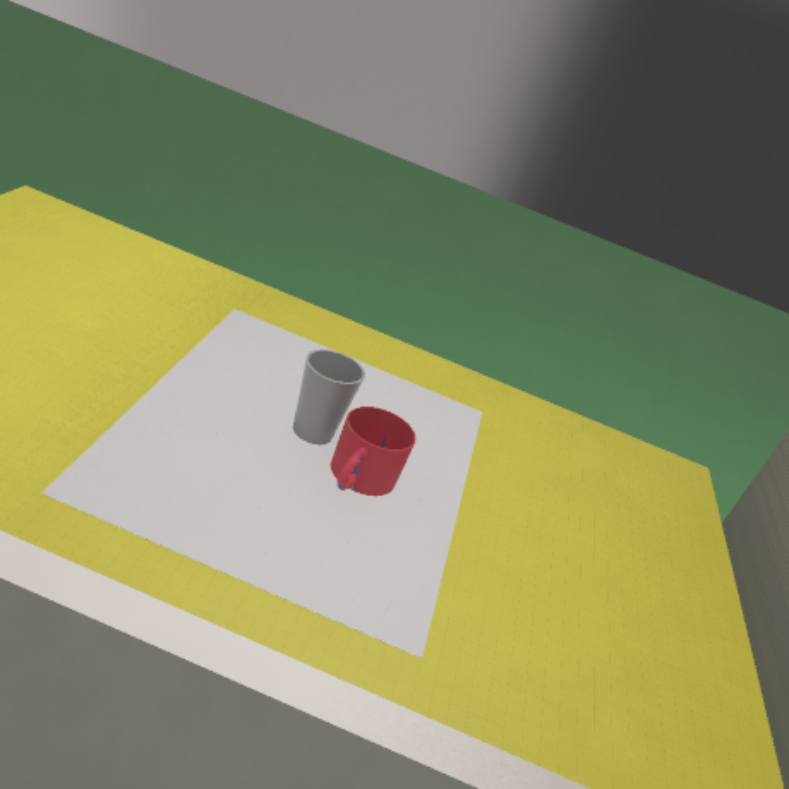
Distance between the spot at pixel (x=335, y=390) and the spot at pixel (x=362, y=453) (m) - 0.080m
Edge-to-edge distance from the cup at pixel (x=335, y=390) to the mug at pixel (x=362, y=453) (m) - 0.011m
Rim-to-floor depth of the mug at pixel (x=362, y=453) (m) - 0.060m
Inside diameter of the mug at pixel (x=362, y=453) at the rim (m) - 0.073m
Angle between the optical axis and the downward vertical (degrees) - 61°
